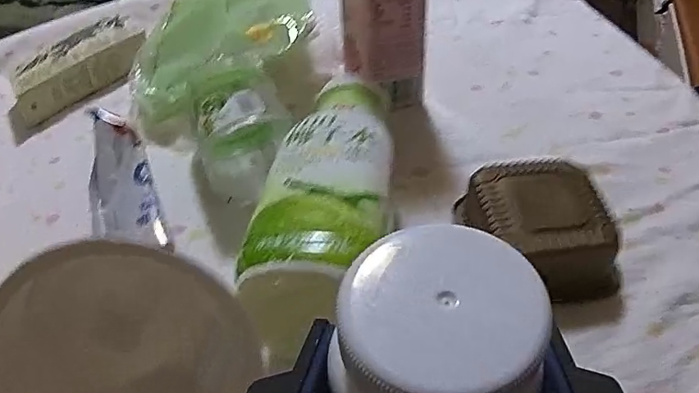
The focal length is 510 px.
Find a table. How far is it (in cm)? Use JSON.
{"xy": [678, 328], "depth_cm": 20.1}
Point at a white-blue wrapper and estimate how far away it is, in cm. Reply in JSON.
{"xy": [124, 185], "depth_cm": 22.5}
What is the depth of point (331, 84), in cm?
25.6
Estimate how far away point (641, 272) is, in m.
0.224
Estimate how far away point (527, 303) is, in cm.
9.1
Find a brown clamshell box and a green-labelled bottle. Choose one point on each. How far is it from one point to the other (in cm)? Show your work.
Brown clamshell box: pixel (542, 213), depth ≈ 20.9 cm
Green-labelled bottle: pixel (321, 197), depth ≈ 17.2 cm
Gap across the image ≈ 8.6 cm
Depth gap = 20.9 − 17.2 = 3.7 cm
Total distance = √(gap across the image² + depth gap²) = √(8.6² + 3.7²) = 9.4 cm
